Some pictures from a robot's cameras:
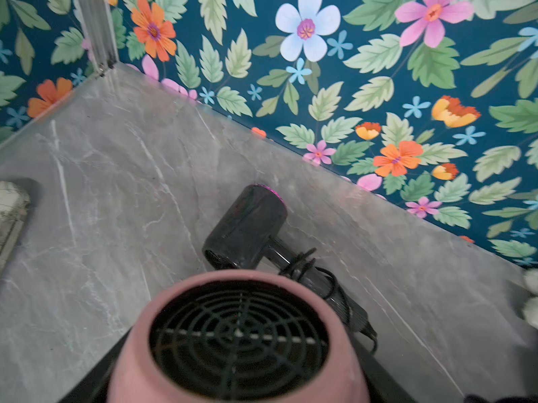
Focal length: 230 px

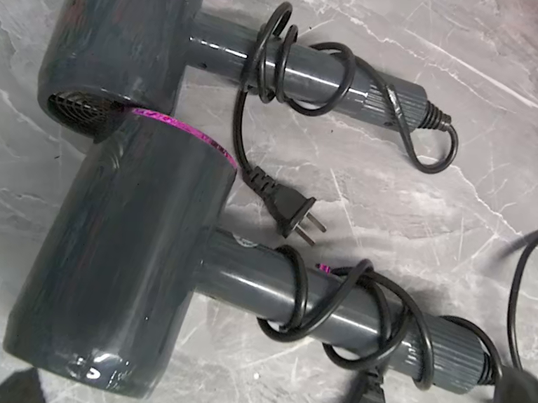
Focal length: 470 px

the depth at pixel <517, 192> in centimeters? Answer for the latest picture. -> 35.2cm
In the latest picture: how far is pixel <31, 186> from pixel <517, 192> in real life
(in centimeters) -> 33.1cm
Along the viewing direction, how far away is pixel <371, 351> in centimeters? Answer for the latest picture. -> 25.8cm
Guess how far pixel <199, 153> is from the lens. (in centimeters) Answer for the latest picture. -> 22.7cm
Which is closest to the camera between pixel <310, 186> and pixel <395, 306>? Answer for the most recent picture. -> pixel <395, 306>
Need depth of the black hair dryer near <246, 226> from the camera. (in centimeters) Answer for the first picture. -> 28.3cm
